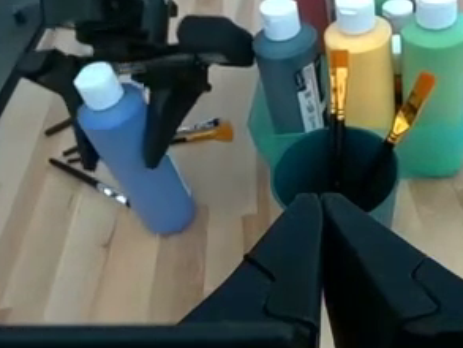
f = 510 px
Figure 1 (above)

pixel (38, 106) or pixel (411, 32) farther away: pixel (38, 106)
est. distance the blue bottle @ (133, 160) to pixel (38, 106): 315 millimeters
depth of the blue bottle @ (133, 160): 386 millimeters
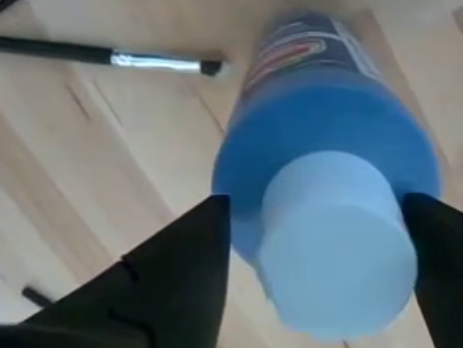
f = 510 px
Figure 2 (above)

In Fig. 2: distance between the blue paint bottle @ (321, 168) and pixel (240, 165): 18 millimeters
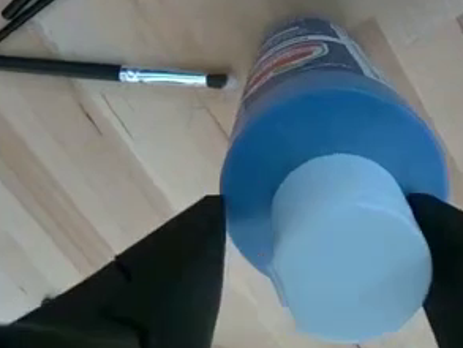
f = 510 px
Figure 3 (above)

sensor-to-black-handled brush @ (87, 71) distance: 244 millimeters
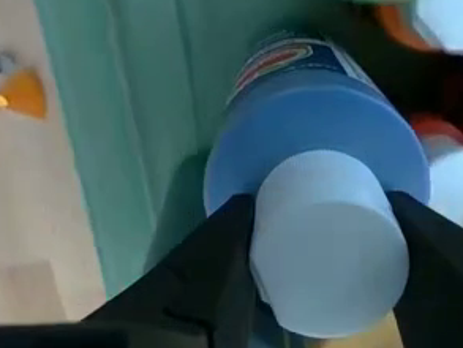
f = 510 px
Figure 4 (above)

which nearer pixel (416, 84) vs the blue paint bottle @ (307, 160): the blue paint bottle @ (307, 160)
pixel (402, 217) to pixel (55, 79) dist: 200 millimeters
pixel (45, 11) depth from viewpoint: 235 millimeters
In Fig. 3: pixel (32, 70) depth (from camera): 248 millimeters
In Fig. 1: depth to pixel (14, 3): 2997 millimeters
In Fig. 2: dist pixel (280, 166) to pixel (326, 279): 26 millimeters
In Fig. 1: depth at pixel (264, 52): 364 millimeters
